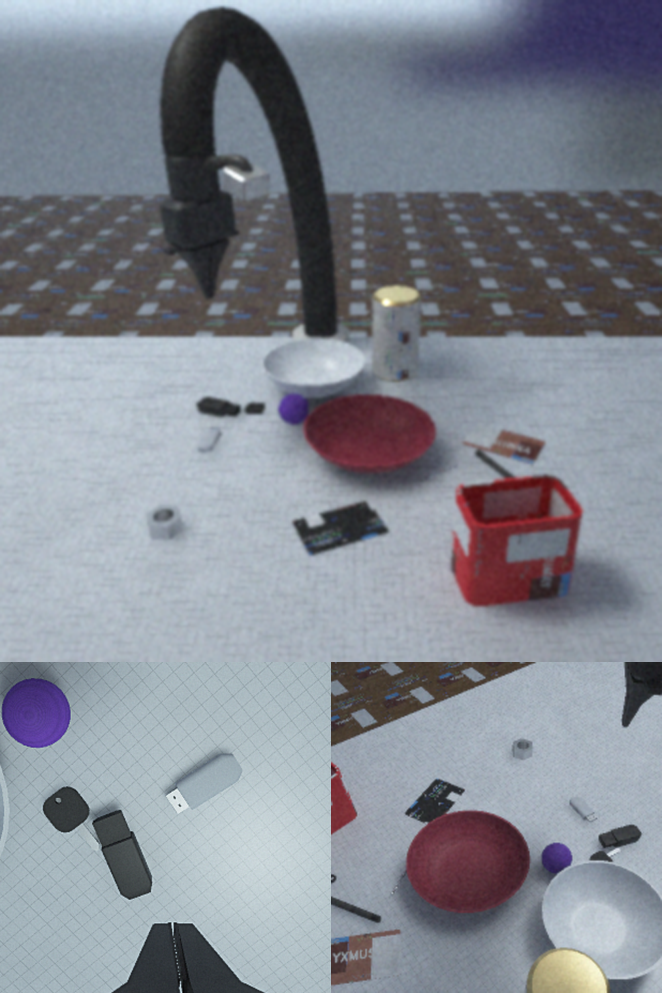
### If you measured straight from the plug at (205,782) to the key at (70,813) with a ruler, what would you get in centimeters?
8.8 cm.

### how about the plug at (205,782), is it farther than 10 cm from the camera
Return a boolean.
True

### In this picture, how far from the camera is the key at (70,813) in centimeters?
30.8 cm.

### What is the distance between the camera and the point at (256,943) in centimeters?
34.2 cm.

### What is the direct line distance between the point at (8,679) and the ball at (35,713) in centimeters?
5.0 cm.

